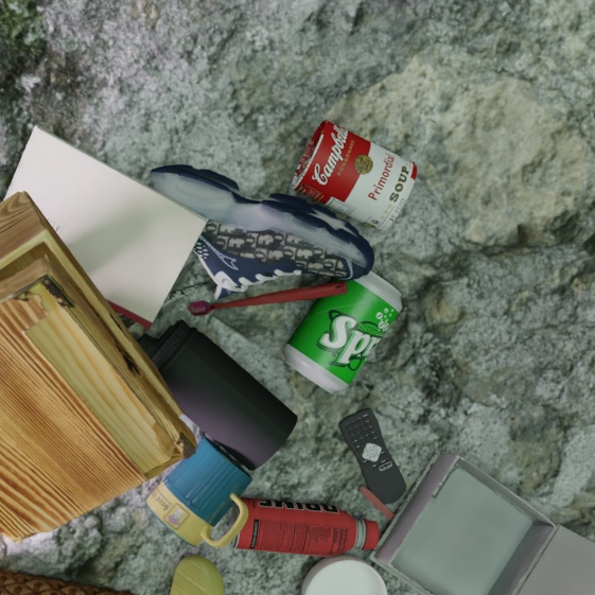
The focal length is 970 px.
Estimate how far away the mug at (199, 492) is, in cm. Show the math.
Opposite edges: (229, 454), (165, 526)
Real size parallel to the image plane ≈ 11.3 cm
Size in pixels = √((229 − 165)² + (526 − 454)²) = 96 px
Distance = focal length × real size / size in pixels = 970 × 11.3 / 96 = 114.2 cm
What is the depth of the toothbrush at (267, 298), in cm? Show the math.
Opposite edges: (188, 310), (346, 288)
Real size parallel to the image plane ≈ 18.3 cm
Size in pixels = √((346 − 188)² + (310 − 288)²) = 160 px
Distance = focal length × real size / size in pixels = 970 × 18.3 / 160 = 110.9 cm
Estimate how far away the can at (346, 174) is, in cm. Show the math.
Opposite edges: (303, 151), (406, 202)
Real size parallel to the image plane ≈ 13.0 cm
Size in pixels = √((406 − 303)² + (202 − 151)²) = 115 px
Distance = focal length × real size / size in pixels = 970 × 13.0 / 115 = 109.7 cm
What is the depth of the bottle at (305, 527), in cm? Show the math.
Opposite edges: (242, 525), (379, 537)
Real size parallel to the image plane ≈ 16.6 cm
Size in pixels = √((379 − 242)² + (537 − 525)²) = 138 px
Distance = focal length × real size / size in pixels = 970 × 16.6 / 138 = 116.7 cm
